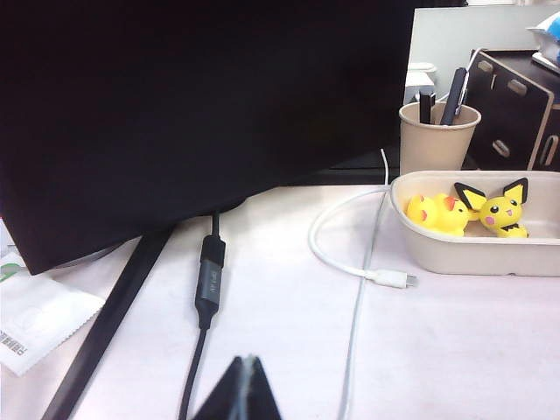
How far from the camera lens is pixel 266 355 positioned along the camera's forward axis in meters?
0.266

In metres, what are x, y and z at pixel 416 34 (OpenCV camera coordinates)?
(0.171, -0.233, 0.528)

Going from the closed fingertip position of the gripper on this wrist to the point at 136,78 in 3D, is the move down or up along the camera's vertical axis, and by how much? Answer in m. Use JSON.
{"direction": "up", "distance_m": 0.125}

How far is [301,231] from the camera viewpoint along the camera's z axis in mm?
385

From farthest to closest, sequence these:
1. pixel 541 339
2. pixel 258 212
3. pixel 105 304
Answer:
pixel 258 212, pixel 105 304, pixel 541 339

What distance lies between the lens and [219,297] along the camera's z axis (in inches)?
11.75

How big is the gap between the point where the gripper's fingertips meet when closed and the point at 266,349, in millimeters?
185

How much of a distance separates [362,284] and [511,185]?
0.554 ft

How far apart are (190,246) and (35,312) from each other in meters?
0.129

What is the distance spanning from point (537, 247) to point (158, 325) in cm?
28.2

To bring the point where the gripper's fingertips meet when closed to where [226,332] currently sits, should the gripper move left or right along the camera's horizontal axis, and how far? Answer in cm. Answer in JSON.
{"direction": "left", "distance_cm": 3.5}

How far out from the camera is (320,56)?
12.98 inches

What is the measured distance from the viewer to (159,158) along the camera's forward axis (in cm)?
29.7

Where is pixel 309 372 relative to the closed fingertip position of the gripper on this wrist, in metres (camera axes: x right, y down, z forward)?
(0.023, 0.065, 0.160)

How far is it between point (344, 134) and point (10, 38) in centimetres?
26.8

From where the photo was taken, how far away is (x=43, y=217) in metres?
0.272

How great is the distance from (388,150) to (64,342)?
402 mm

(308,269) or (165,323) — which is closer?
(165,323)

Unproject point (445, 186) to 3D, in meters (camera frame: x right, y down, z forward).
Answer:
(0.149, -0.023, 0.374)

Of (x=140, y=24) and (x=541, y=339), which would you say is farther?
(x=541, y=339)

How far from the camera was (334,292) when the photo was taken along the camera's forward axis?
0.314 m

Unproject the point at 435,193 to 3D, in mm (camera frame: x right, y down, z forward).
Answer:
(139, -16, 374)

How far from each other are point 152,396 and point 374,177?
0.325 metres

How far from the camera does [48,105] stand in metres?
0.241

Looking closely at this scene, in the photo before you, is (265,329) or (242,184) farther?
(242,184)

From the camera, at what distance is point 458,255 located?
30.5 cm

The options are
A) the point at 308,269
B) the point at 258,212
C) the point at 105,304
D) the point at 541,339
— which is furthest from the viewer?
the point at 258,212
